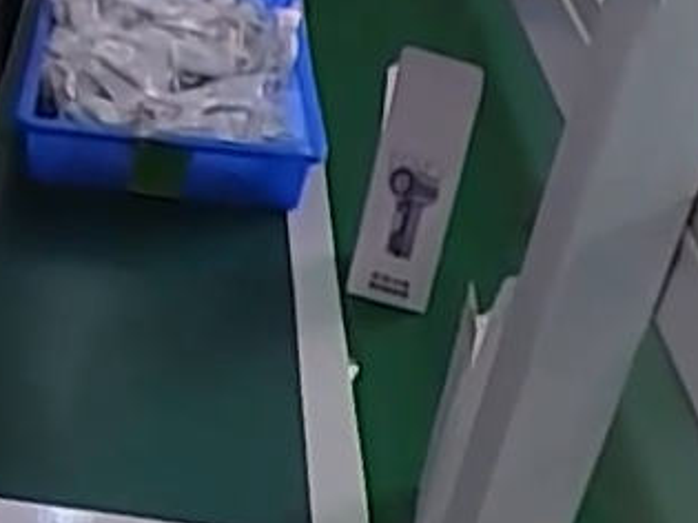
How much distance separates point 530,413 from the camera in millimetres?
612

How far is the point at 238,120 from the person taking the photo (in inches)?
51.70

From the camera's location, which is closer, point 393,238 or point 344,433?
point 344,433

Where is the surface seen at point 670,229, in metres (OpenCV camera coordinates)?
(0.117, -0.012, 0.514)

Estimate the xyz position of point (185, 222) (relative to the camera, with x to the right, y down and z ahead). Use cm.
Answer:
(-15.1, -3.6, 125.3)

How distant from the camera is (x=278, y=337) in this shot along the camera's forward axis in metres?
1.13

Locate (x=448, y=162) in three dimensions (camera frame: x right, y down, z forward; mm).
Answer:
(82, -82, 1136)

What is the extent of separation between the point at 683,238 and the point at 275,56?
93.4cm

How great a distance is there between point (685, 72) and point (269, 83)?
932 millimetres

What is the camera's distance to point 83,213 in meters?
1.24

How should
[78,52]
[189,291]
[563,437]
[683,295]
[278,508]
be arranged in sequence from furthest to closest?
[78,52], [189,291], [278,508], [563,437], [683,295]

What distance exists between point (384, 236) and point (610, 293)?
0.66 m

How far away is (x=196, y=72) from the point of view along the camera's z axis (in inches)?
54.30

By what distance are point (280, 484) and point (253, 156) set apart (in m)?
0.37

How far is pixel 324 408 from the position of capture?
1067 millimetres

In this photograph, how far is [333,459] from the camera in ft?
3.39

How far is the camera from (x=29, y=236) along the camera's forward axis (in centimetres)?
121.5

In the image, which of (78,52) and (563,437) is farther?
(78,52)

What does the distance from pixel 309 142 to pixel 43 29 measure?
311 millimetres

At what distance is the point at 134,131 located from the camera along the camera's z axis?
49.49 inches

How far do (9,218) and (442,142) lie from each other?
15.83 inches

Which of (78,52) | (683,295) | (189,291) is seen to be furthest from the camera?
(78,52)

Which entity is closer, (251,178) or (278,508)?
(278,508)
